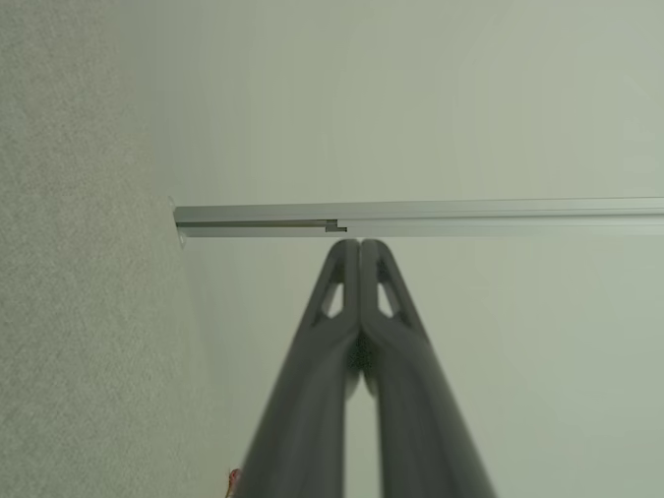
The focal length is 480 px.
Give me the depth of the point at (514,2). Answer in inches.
22.2in
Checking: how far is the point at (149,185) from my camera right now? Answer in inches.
14.3in
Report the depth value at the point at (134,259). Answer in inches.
13.3in
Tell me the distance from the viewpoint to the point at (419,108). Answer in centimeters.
63.8cm
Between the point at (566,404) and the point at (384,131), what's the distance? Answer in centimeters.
64.8cm
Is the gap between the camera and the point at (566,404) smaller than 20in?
no
